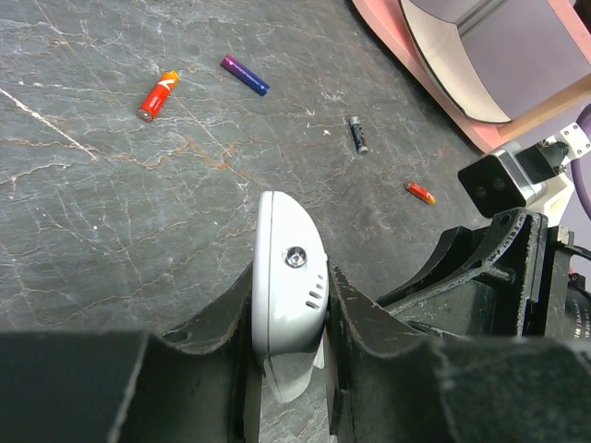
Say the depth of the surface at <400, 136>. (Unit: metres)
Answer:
0.446 meters
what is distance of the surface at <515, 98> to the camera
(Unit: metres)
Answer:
0.714 meters
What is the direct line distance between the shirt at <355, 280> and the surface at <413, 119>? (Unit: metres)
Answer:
shirt not found
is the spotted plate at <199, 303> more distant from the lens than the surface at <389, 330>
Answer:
not in the image
